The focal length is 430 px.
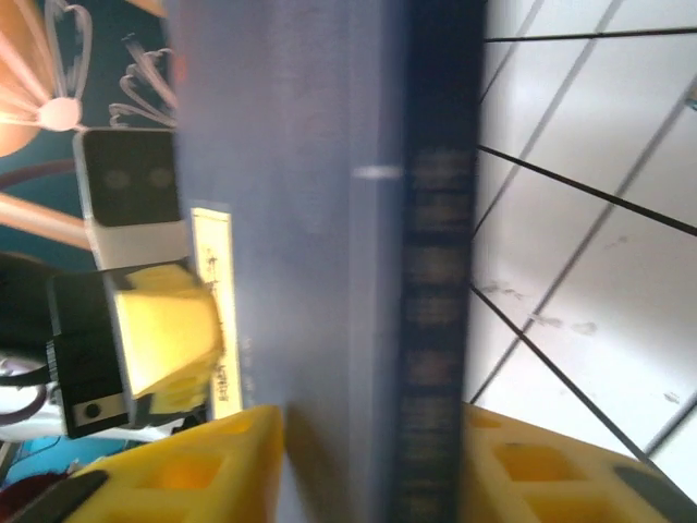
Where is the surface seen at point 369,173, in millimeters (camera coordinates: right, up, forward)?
(3, 12, 57)

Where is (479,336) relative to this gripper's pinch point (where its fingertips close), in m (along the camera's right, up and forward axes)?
(0.095, -0.017, 0.224)

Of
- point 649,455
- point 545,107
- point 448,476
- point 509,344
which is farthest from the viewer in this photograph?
point 545,107

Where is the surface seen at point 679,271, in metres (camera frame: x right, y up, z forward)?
(0.162, -0.003, 0.208)

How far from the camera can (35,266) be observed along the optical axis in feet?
0.806

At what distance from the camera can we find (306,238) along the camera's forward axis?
7.5cm

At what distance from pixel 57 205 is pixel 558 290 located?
0.659 m

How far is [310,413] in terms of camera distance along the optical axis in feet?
0.260

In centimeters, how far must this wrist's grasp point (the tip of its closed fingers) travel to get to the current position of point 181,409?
8.4

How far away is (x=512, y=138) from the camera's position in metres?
0.355

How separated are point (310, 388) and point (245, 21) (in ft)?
0.248

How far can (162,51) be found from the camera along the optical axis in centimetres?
56.2

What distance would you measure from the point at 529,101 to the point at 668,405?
0.253 m

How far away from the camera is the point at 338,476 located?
0.072 m

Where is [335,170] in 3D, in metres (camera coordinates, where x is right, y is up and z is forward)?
(-0.002, 0.014, 0.065)

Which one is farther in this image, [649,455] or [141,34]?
[141,34]

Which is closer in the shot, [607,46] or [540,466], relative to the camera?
[540,466]

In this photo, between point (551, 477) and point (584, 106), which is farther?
point (584, 106)

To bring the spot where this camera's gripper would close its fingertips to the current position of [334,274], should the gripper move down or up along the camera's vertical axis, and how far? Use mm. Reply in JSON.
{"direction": "up", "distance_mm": 33}

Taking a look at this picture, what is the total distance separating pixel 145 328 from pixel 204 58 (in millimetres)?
79

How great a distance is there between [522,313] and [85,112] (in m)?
0.598

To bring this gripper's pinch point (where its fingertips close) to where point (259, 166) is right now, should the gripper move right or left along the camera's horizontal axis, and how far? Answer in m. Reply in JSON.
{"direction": "left", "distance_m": 0.021}

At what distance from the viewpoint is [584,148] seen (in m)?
0.285

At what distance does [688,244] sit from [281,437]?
0.721 feet

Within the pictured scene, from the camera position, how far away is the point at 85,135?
0.571ft

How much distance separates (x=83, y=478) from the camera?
6.3 cm

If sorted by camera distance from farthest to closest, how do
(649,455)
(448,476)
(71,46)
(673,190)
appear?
(71,46) > (673,190) > (649,455) > (448,476)
